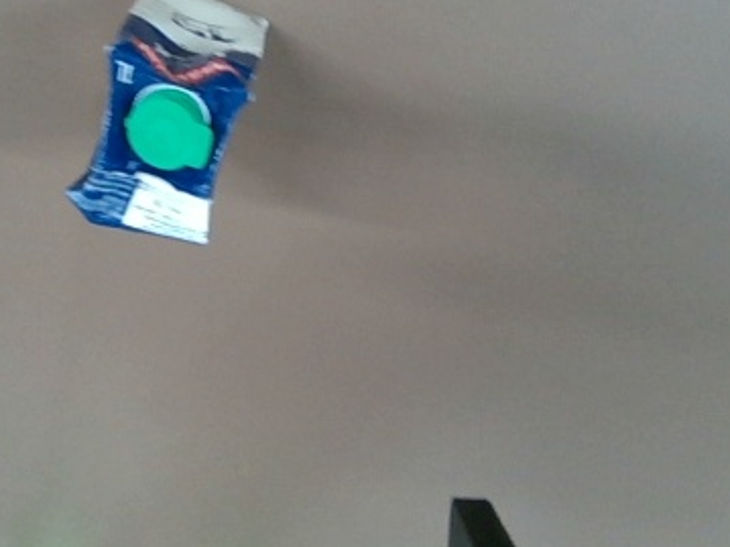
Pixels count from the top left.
The camera sees the point at (96, 326) at a depth of 22.5 inches.
From the viewpoint of this photo, the point at (281, 186) is 21.1 inches away.
Measured in 3D, the distance from the point at (369, 342) to the point at (98, 253) is 8.3 inches.
The estimated depth of the point at (98, 253) from the camera is 21.5 inches.
The range from the camera to the point at (45, 273) is 21.6 inches.
The depth of the point at (491, 308) is 23.5 inches.
The point at (369, 342) lies at roughly 23.7 inches from the camera.
